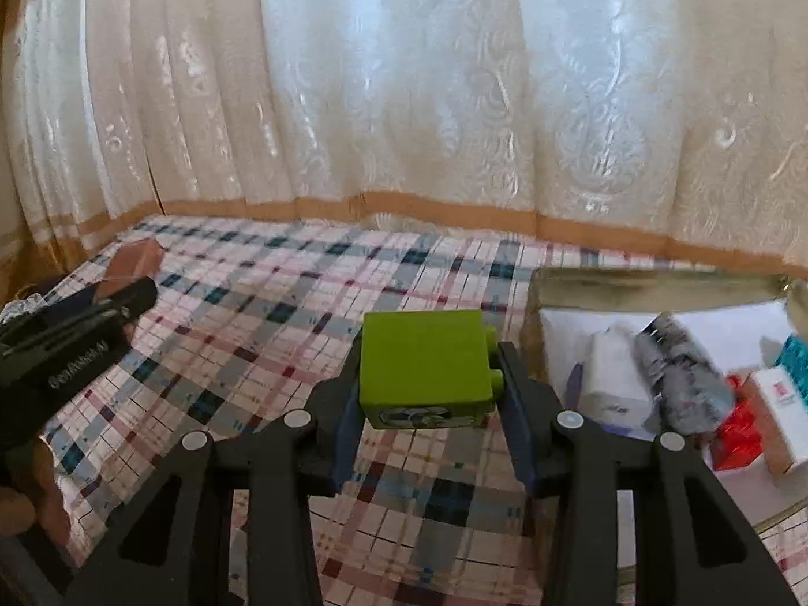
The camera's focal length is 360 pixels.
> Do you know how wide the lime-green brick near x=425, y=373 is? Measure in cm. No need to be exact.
4 centimeters
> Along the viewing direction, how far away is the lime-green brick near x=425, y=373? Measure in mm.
98 millimeters
